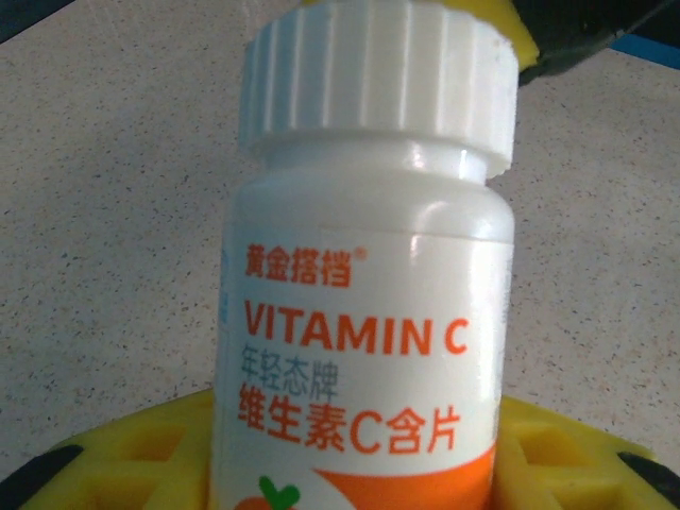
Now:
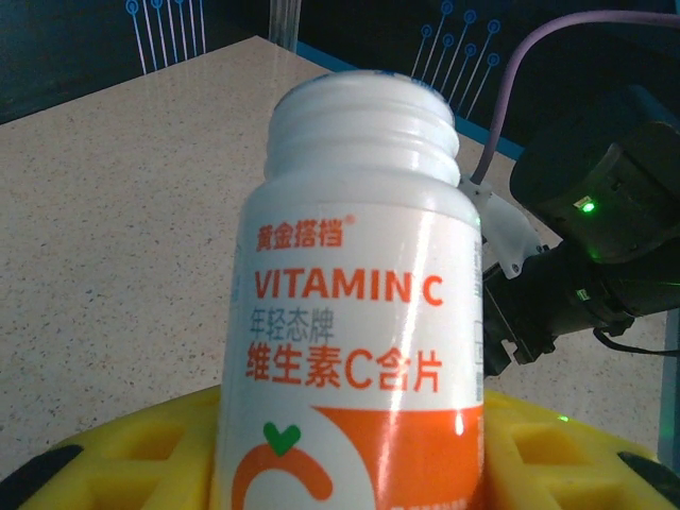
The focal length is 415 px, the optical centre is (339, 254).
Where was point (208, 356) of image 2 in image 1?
[202, 306]
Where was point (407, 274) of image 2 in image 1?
moved
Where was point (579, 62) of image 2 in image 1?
out of view
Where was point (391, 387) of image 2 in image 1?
moved
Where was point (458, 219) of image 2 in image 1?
moved
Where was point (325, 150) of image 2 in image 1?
moved
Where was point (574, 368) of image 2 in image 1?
[617, 261]
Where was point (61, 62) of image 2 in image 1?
out of view
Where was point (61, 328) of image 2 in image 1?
[41, 300]
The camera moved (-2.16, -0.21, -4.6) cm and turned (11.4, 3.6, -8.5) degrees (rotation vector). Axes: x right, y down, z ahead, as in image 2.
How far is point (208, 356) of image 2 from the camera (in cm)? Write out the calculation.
In image 1: (202, 306)
Lens distortion: small
With the camera's turn undone = (202, 306) rotated by (-11.4, -3.6, 8.5) degrees = (153, 370)
Parallax in x = 153 - 208 = -55 px
Pixels from centre = 153 - 339 = -186 px
Depth = (focal length * move right - pixels from centre * move ahead) / parallax = (415 * (-2.16) - (-186) * (-4.6)) / (-55) = (-896.4 - 855.6) / (-55) = -1752 / (-55) = 31.9 cm
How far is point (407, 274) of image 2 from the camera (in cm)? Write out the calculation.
In image 1: it moved, so can't triangulate
Depth ~ 5.6 cm
